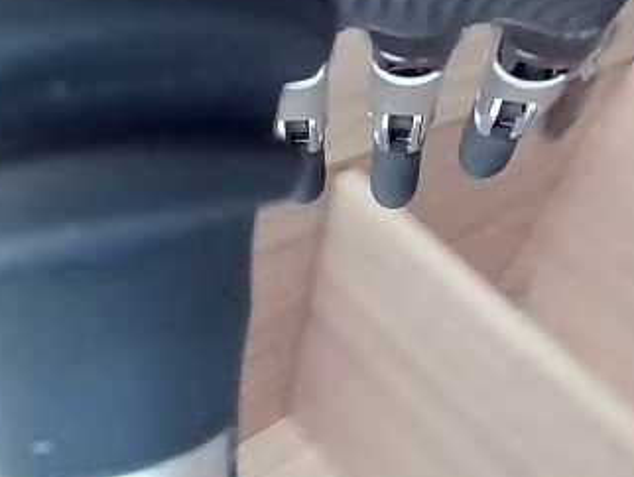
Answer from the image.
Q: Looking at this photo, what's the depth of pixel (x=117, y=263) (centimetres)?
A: 5.4
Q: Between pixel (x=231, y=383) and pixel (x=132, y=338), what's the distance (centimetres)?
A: 1.4
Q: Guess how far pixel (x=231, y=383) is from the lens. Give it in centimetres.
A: 6.6
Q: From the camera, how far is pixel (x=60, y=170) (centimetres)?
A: 5.1
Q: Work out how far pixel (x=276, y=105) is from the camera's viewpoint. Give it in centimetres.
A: 6.6
